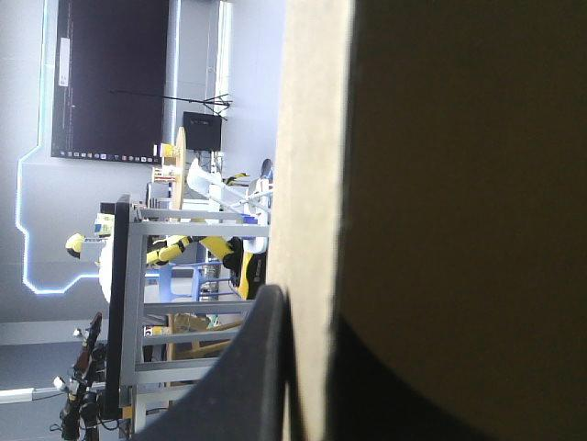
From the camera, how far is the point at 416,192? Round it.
9 cm
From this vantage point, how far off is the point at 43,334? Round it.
432 cm
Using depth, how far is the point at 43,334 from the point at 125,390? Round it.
344 cm
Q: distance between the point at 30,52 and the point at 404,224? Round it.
474 cm
